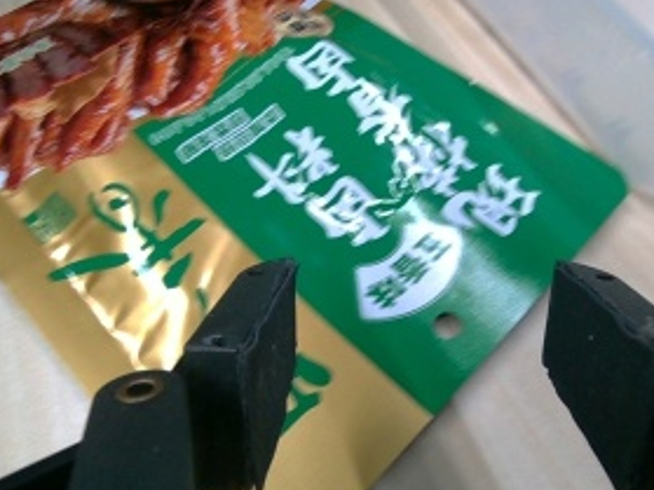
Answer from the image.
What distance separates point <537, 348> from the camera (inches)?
It's 5.5in away.
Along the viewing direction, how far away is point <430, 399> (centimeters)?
13.4cm.
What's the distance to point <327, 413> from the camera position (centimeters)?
Somewhere near 13.4cm.
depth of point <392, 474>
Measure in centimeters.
Approximately 12.8cm.
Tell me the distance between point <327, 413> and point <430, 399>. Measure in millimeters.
Somewhere around 28mm.
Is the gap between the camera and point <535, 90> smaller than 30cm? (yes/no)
yes
